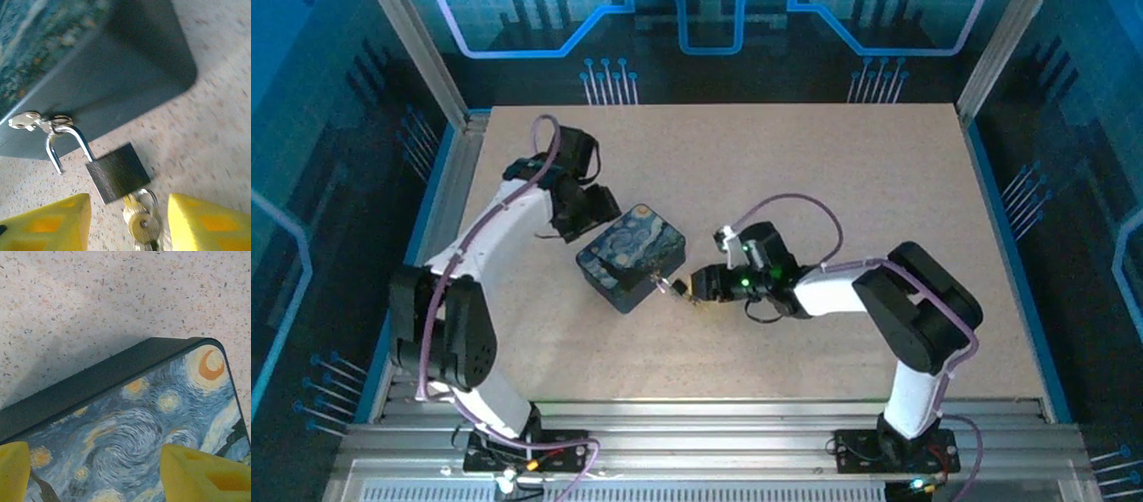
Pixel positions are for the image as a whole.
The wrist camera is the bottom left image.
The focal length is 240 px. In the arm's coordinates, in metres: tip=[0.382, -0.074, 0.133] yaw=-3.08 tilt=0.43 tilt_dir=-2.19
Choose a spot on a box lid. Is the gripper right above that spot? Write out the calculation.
Box lid: pixel (140, 430)
Spot straight below the gripper: (72, 416)
Error right in the image ≈ 0.042 m
Error up in the image ≈ -0.013 m
Image right, in the arm's axes = (cos(yaw), sin(yaw)) = (cos(-3.08), sin(-3.08)) = (-0.998, -0.062)
Image up, in the arm's axes = (-sin(yaw), cos(yaw)) = (0.062, -0.998)
Move = error right · image right + error up · image up = 0.042 · (-0.998, -0.062) + (-0.013) · (0.062, -0.998) = (-0.043, 0.010) m
Goal = tip + move = (0.382, -0.074) + (-0.043, 0.010) = (0.339, -0.064) m
Length of the move = √((-0.043)² + 0.010²) = 0.044 m
Lined up (within 0.02 m)? 0.044 ≥ 0.02, so no
